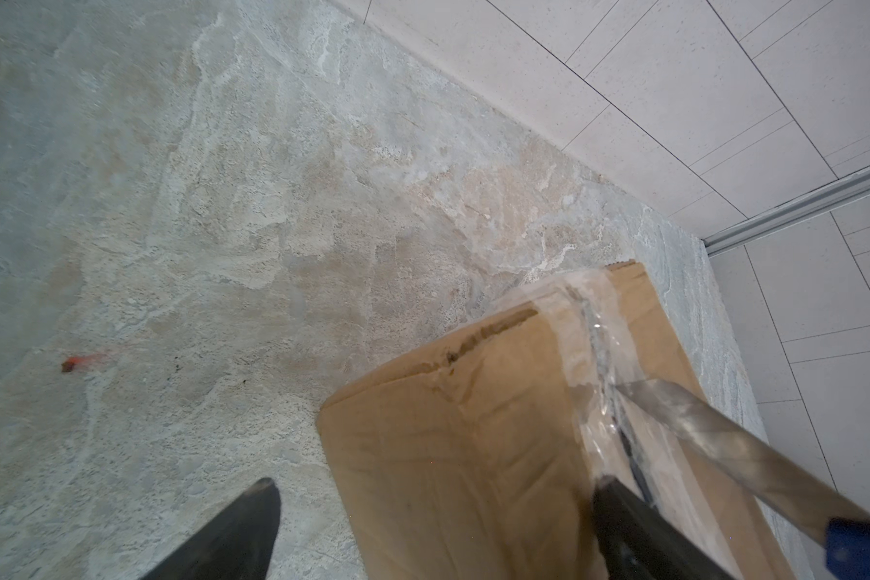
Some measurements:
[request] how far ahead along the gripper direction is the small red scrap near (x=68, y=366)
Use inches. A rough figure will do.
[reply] around 3 inches
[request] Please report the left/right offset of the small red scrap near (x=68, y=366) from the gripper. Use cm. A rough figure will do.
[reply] 18 centimeters to the left
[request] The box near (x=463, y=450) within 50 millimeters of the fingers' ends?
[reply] yes
